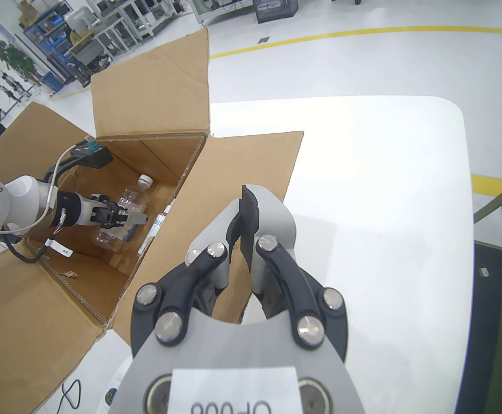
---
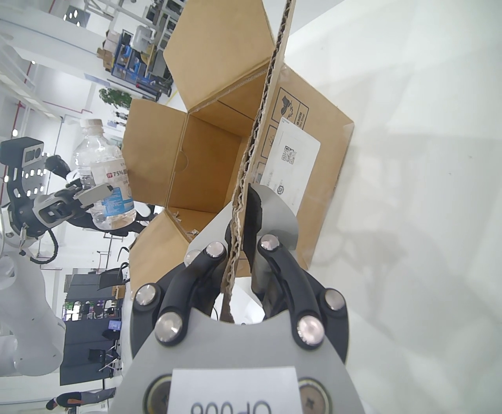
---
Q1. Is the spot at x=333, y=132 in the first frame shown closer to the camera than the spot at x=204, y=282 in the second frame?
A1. No.

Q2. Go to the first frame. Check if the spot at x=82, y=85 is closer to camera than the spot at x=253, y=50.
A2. No.

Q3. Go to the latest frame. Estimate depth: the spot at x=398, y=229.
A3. 18.7cm.

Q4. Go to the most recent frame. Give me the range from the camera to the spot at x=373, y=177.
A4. 22.0cm.

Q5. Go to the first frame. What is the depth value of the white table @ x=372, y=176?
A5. 29.9cm.

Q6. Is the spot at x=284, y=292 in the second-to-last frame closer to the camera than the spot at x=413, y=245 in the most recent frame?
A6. Yes.

